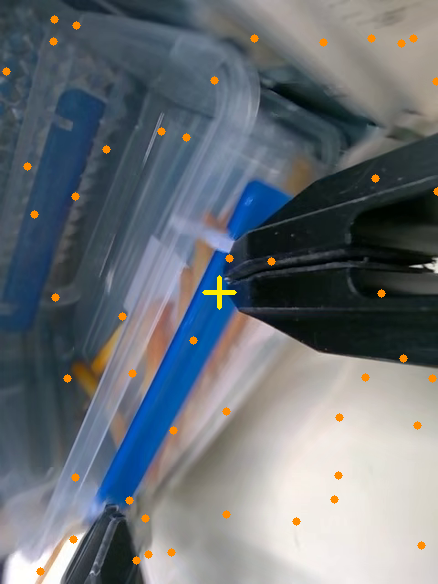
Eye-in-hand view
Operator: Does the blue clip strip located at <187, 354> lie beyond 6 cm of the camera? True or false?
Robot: true
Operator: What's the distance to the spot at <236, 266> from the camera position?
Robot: 8.1 cm
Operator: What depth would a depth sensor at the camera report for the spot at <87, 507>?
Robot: 16.2 cm
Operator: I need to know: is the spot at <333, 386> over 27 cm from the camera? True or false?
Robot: false
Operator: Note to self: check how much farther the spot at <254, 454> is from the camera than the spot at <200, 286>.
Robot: 10.5 cm
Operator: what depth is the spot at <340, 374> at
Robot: 17.2 cm
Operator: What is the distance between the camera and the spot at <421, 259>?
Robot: 6.4 cm
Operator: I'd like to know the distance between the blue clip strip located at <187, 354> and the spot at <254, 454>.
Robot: 12.3 cm
